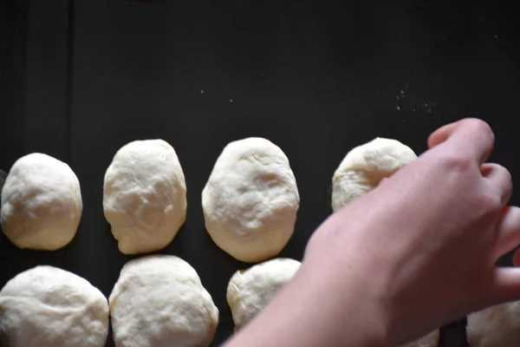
<question>check: width of the dough ball near (250, 200) < 0.033 m?</question>
<answer>no</answer>
<question>how far away is the dough ball near (250, 200) from the camera in this shot</question>
<answer>0.57 m</answer>
